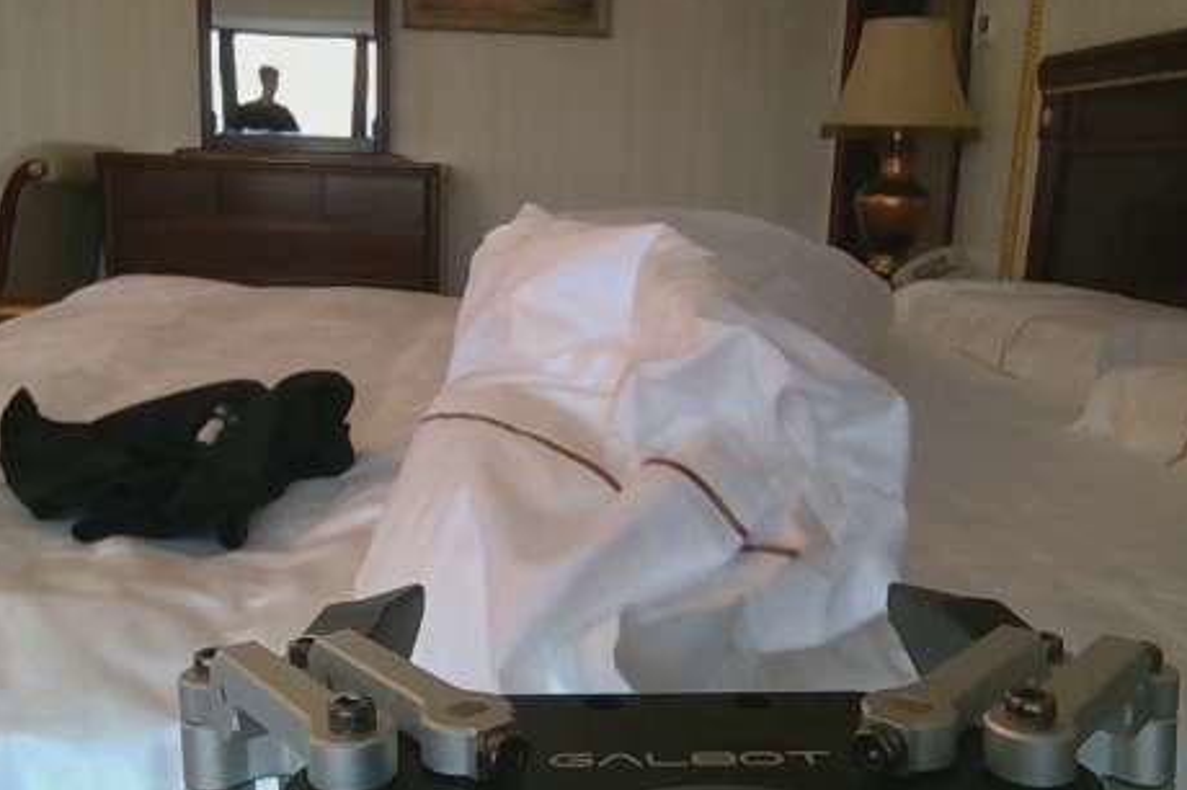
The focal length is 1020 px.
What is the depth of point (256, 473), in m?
0.814
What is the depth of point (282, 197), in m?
3.546
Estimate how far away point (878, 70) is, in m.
2.772
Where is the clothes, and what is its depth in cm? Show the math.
Location: (174, 458)
Endpoints: (4, 476), (354, 454)
Apparent size = √((354 − 4)² + (476 − 454)²) = 351 px
Physical size ≈ 27.9 cm
Depth = focal length × physical size ÷ apparent size = 1020 × 27.9 ÷ 351 = 81.1 cm
